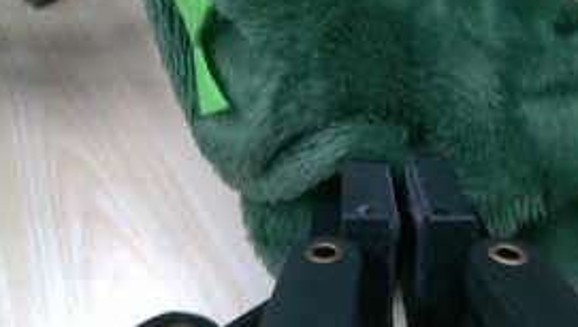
What's the depth of pixel (60, 135) in this frame? Roughly is fine.
244 millimeters
Please determine whether pixel (92, 208) is closer to the camera than pixel (442, 58).
No
What's the distance to pixel (282, 159) from the camera position? Roughly is fine.
99 millimeters
Estimate the distance from the camera to pixel (559, 131). Roughly is fine.
98 millimeters
the depth at pixel (365, 137)? Roughly is fine.
94 millimeters
Camera distance of pixel (306, 37)? Roughly is fine.
96 millimeters
